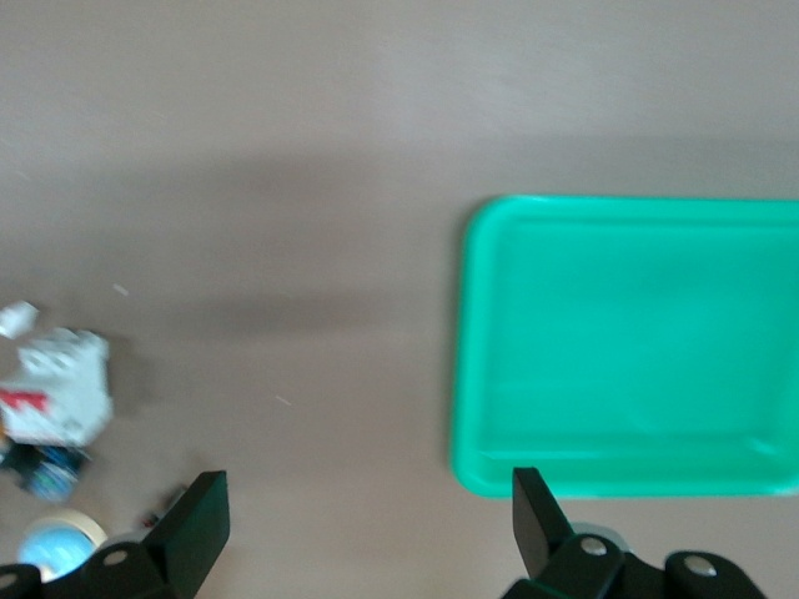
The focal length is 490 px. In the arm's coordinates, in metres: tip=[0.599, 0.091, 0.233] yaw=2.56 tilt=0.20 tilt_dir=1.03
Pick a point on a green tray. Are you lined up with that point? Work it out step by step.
Green tray: pixel (628, 356)
Where the gripper would land: (382, 284)
Gap right in the image: about 0.211 m
Gap up in the image: about -0.070 m
Image right, in the arm's axes = (cos(yaw), sin(yaw)) = (cos(2.56), sin(2.56)) = (-0.836, 0.549)
Image up, in the arm's axes = (-sin(yaw), cos(yaw)) = (-0.549, -0.836)
Move = gap right * image right + gap up * image up = 0.211 * (-0.836, 0.549) + (-0.070) * (-0.549, -0.836) = (-0.138, 0.174) m
New position = tip + move = (0.599, 0.091) + (-0.138, 0.174) = (0.461, 0.265) m
Length of the move = sqrt((-0.138)^2 + 0.174^2) = 0.222 m
Lined up (within 0.02 m)? 0.222 >= 0.02, so no
